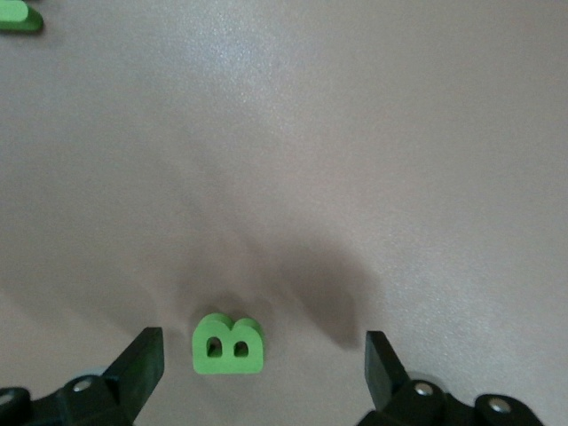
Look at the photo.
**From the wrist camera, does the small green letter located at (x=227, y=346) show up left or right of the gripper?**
left

